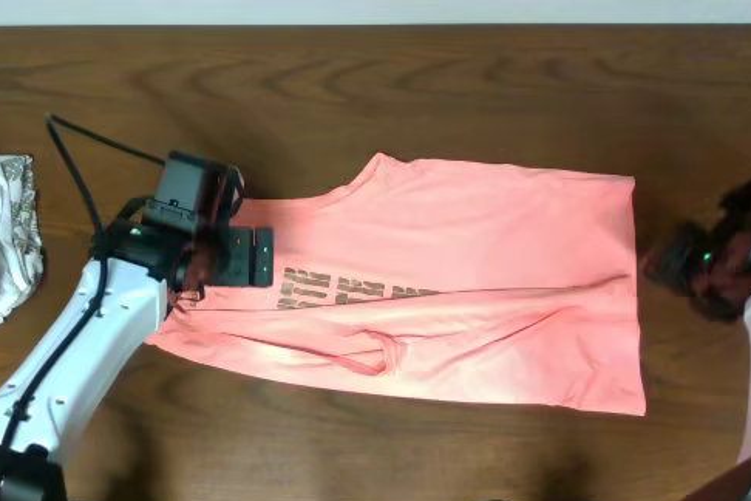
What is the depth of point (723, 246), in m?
0.666
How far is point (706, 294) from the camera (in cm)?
68.1
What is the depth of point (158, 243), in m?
0.576
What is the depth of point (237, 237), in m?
0.743
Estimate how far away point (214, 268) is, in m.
0.707
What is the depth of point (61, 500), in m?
0.435
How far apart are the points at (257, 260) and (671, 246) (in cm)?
42.3
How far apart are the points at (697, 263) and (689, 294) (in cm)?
4.3
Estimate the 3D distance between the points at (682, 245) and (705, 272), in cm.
5.3
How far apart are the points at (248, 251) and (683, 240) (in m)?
0.443
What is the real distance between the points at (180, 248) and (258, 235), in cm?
19.9
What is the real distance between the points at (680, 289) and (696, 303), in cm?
2.4
